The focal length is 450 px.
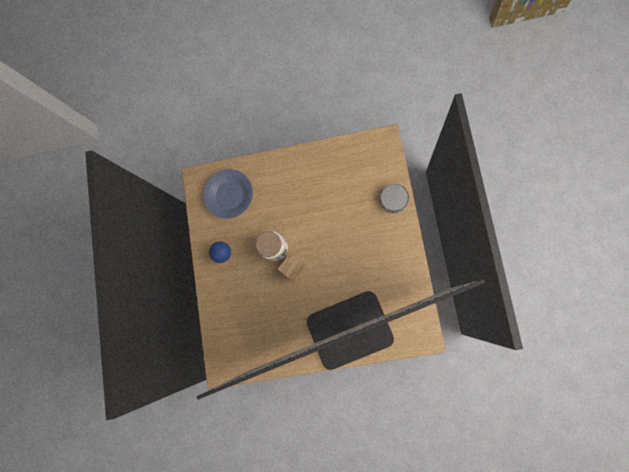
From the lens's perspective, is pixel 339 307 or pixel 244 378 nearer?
pixel 244 378

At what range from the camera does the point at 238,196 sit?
4.681 ft

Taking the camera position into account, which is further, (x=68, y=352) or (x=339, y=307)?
(x=68, y=352)

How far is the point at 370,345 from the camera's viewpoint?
1299 millimetres

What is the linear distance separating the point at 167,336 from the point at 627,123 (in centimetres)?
203.6

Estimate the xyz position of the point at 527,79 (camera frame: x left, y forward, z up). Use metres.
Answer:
(-0.945, 2.021, 0.697)

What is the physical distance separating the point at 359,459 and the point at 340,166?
4.014 feet

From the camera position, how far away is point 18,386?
6.881 ft

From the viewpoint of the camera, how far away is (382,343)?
129.5 cm

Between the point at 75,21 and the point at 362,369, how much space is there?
2262mm

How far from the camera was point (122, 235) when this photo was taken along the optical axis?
1.337m

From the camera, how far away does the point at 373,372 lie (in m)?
1.907

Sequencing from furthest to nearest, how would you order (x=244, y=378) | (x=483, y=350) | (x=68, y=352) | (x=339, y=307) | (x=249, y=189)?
(x=68, y=352) > (x=483, y=350) > (x=249, y=189) > (x=339, y=307) > (x=244, y=378)

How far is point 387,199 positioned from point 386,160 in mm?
136

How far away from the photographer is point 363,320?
51.66 inches

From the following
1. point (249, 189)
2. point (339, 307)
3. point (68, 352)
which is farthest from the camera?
point (68, 352)

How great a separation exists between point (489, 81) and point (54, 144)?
2.069 meters

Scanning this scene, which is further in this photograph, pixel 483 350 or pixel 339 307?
pixel 483 350

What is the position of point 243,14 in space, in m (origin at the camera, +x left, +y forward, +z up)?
(0.353, 2.254, 1.097)

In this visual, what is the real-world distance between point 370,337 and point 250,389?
87.4 centimetres

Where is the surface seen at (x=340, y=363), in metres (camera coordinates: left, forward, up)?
(-0.075, 1.301, -0.366)

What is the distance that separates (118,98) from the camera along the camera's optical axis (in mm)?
2269

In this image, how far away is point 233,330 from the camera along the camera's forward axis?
1.366m
